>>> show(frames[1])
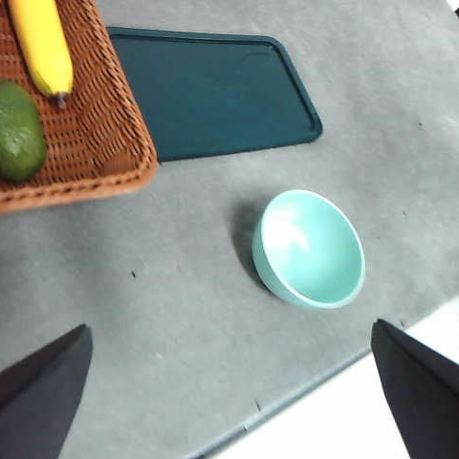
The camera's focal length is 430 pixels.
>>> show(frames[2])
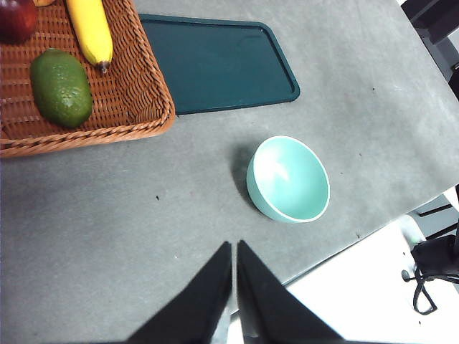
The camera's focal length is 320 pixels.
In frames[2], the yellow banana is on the left.
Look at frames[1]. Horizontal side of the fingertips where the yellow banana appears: left
